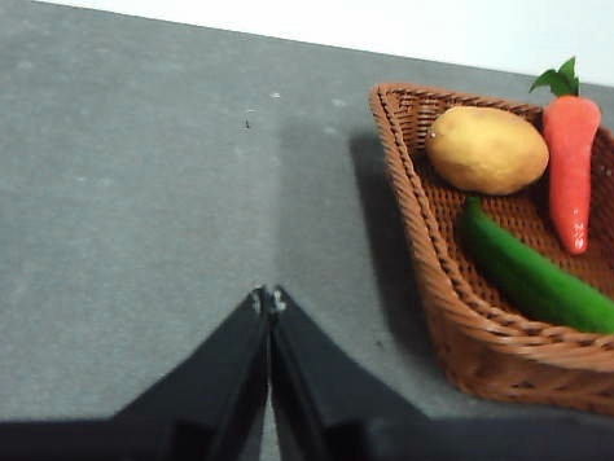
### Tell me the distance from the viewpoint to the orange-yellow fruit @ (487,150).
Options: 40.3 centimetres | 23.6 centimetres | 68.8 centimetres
40.3 centimetres

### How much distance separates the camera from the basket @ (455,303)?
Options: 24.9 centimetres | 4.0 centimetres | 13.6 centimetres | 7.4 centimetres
24.9 centimetres

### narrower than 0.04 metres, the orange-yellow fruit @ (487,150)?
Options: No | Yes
No

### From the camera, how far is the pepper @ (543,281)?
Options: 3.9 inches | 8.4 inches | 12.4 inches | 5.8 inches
12.4 inches

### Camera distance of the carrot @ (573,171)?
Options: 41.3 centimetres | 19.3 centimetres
41.3 centimetres

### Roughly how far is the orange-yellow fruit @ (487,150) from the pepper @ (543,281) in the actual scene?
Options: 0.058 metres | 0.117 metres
0.117 metres

